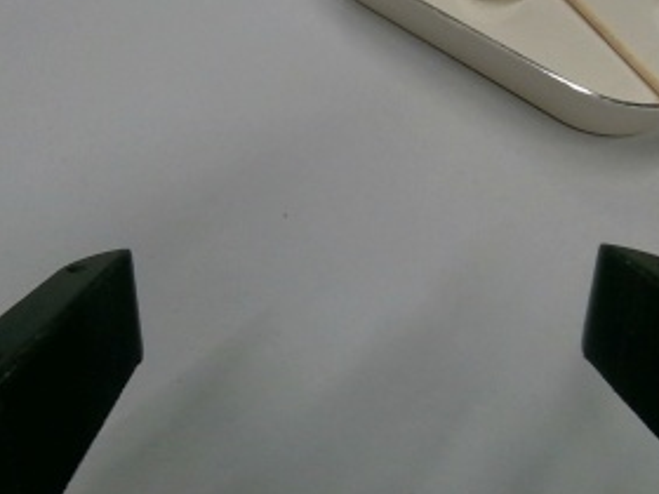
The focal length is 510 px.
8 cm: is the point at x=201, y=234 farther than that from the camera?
yes

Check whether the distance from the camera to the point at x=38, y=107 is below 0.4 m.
yes

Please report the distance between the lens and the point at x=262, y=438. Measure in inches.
The camera is 4.5 in from the point at x=262, y=438.

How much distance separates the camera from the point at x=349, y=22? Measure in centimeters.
Looks like 20.1 cm.

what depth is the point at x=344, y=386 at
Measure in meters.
Roughly 0.122 m.

